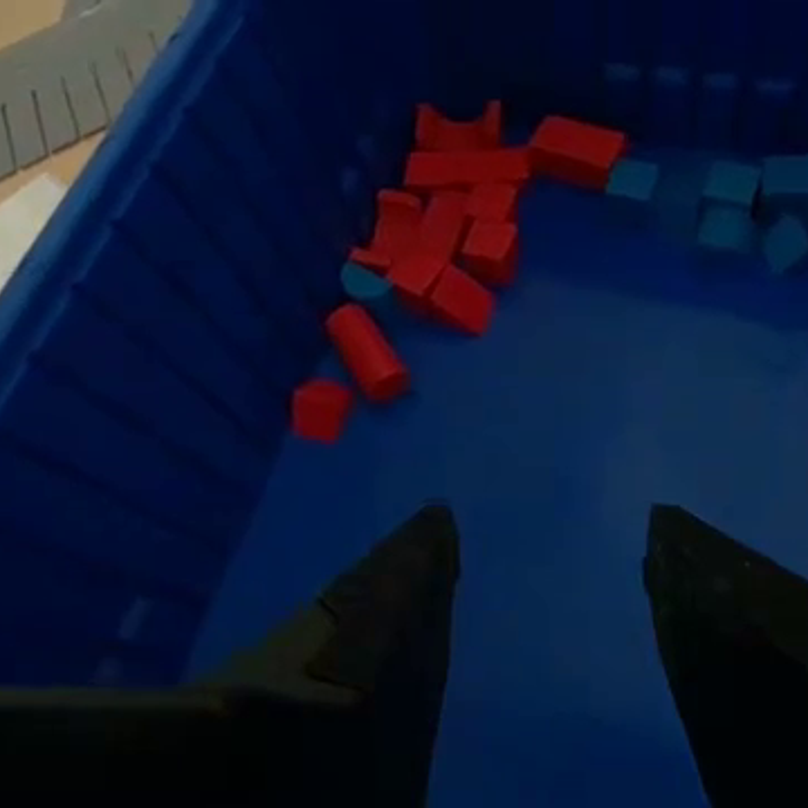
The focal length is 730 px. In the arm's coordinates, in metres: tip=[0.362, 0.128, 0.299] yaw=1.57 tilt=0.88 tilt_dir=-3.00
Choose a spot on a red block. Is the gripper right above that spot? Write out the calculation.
Red block: pixel (575, 149)
Going straight down, the gripper lands at: (616, 734)
Error right in the picture: about 0.007 m, ignoring height (the point only appears left of the landing spot because of the viewpoint)
Error up in the picture: about 0.353 m
Picture right, in the arm's axes = (cos(yaw), sin(yaw)) = (cos(1.57), sin(1.57)) = (0.001, 1.000)
Picture up, in the arm's axes = (-sin(yaw), cos(yaw)) = (-1.000, 0.001)
Move = error right * picture right + error up * picture up = 0.007 * (0.001, 1.000) + 0.353 * (-1.000, 0.001) = (-0.353, 0.007) m
New position = tip + move = (0.362, 0.128) + (-0.353, 0.007) = (0.009, 0.135) m
Length of the move = sqrt((-0.353)^2 + 0.007^2) = 0.353 m
Lined up (within 0.02 m)? 0.353 >= 0.02, so no
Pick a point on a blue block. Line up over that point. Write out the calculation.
Blue block: pixel (788, 239)
Going straight down, the gripper lands at: (616, 734)
Error right in the picture: about 0.131 m
Error up in the picture: about 0.275 m
Picture right, in the arm's axes = (cos(yaw), sin(yaw)) = (cos(1.57), sin(1.57)) = (0.001, 1.000)
Picture up, in the arm's axes = (-sin(yaw), cos(yaw)) = (-1.000, 0.001)
Move = error right * picture right + error up * picture up = 0.131 * (0.001, 1.000) + 0.275 * (-1.000, 0.001) = (-0.275, 0.131) m
New position = tip + move = (0.362, 0.128) + (-0.275, 0.131) = (0.087, 0.259) m
Length of the move = sqrt((-0.275)^2 + 0.131^2) = 0.305 m
Already lined up (within 0.02 m)? 0.305 >= 0.02, so no
